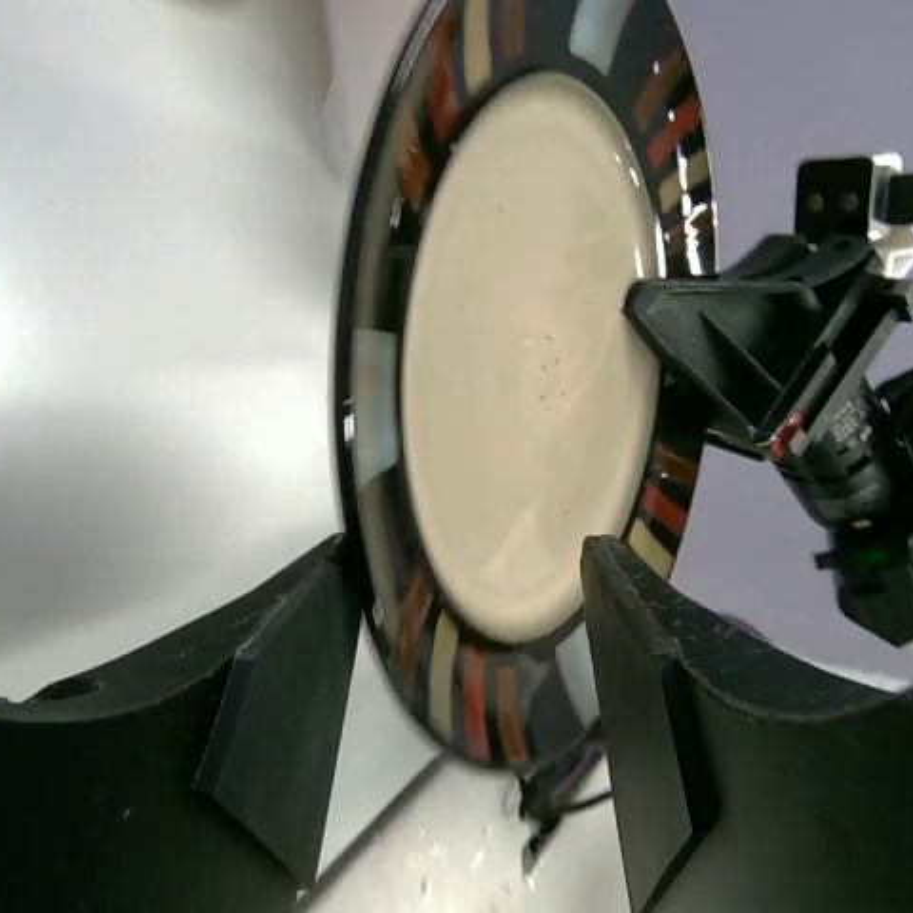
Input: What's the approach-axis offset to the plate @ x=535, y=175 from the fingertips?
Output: About 11.1 centimeters
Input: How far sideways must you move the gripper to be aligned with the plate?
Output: Right: 1.6 centimeters
